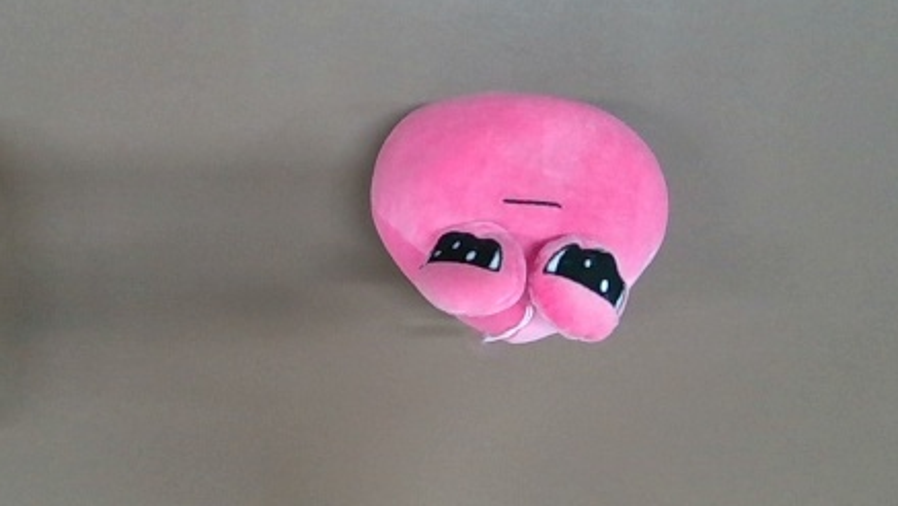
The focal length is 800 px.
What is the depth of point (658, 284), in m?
0.614
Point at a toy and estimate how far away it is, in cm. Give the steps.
Location: (522, 190)
Edge pixels: (372, 219), (666, 219)
Size in the image = 666 - 372 = 294 px
Actual size ≈ 18.6 cm
Distance = focal length * actual size / size in the image = 800 * 18.6 / 294 = 50.6 cm
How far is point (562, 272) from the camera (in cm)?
43.3
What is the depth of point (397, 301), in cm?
62.7
